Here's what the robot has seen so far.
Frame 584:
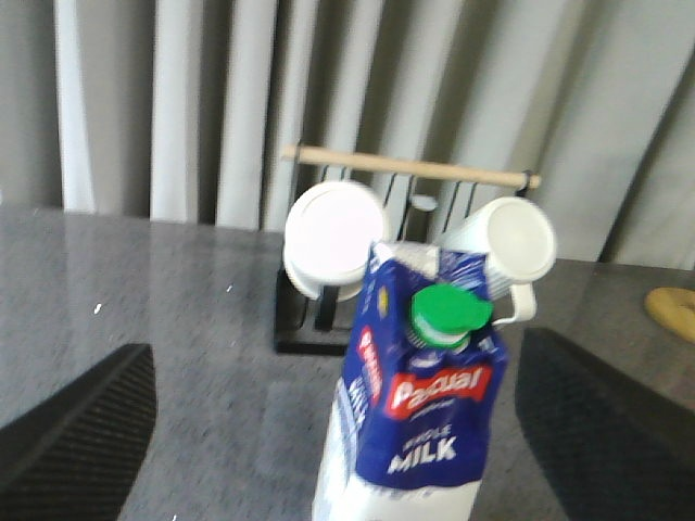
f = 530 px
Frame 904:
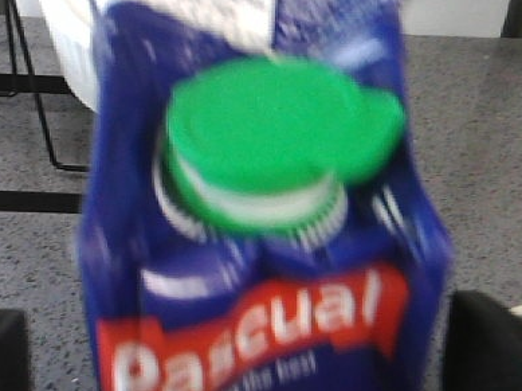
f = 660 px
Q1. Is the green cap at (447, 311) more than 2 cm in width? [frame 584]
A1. Yes

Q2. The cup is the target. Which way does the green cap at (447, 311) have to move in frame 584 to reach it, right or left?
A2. Left

